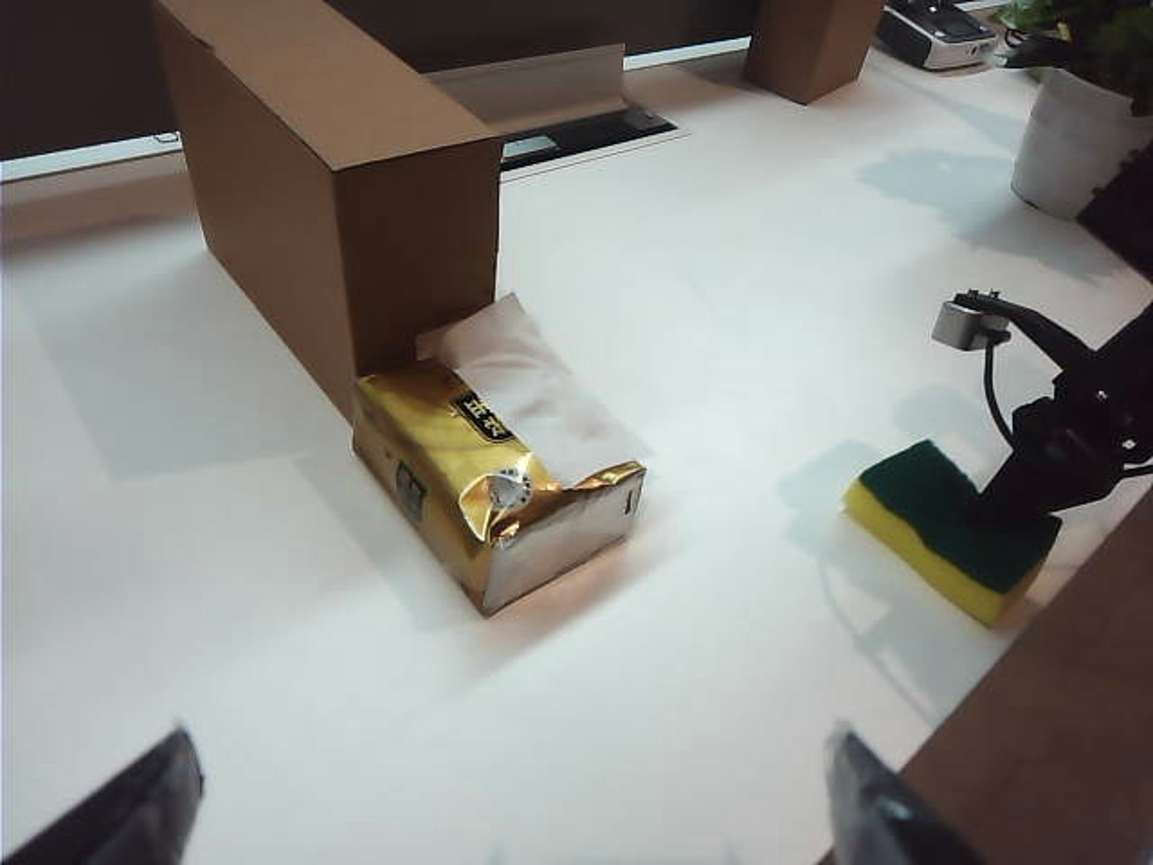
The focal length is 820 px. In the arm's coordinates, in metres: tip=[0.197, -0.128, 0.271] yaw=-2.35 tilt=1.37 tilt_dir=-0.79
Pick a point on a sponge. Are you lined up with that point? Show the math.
Sponge: at (950, 527)
Where the gripper would land, going straight down: below the picture
Error right in the picture ≈ 0.229 m
Error up in the picture ≈ 0.276 m
Picture right, in the arm's axes = (cos(yaw), sin(yaw)) = (cos(-2.35), sin(-2.35)) = (-0.703, -0.711)
Picture up, in the arm's axes = (-sin(yaw), cos(yaw)) = (0.711, -0.703)
Move = error right × picture right + error up × picture up = 0.229 × (-0.703, -0.711) + 0.276 × (0.711, -0.703) = (0.035, -0.357) m
Target = tip + move = (0.197, -0.128) + (0.035, -0.357) = (0.232, -0.485) m
Length of the move = √(0.035² + (-0.357)²) = 0.359 m
Lined up (within 0.02 m)? 0.359 ≥ 0.02, so no
